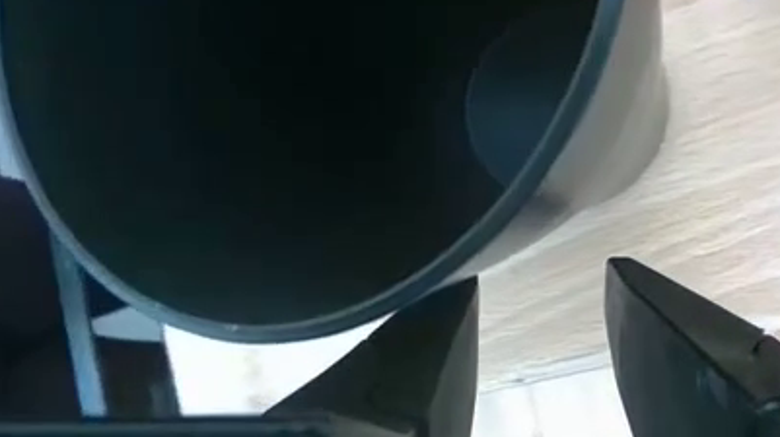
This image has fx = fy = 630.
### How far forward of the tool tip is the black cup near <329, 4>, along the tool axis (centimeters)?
4.4 cm

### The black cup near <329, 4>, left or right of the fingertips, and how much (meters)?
left by 0.043 m

